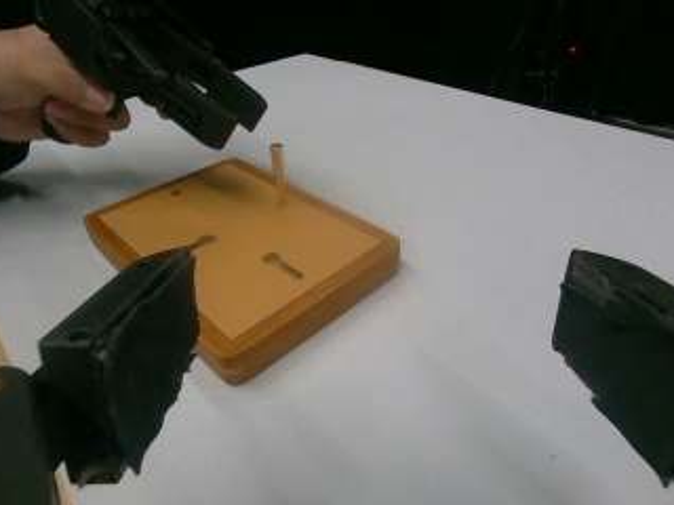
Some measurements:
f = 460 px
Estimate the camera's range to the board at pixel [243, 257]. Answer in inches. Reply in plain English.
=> Judging by eye, the board at pixel [243, 257] is 10in from the camera.
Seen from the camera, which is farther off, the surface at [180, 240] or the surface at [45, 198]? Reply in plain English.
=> Comparing how far the surface at [180, 240] and the surface at [45, 198] are from the camera, the farther is the surface at [45, 198].
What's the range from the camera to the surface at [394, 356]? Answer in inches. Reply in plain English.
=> The camera is separated from the surface at [394, 356] by 9in.
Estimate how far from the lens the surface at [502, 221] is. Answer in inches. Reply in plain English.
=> From the lens, the surface at [502, 221] is about 12in away.
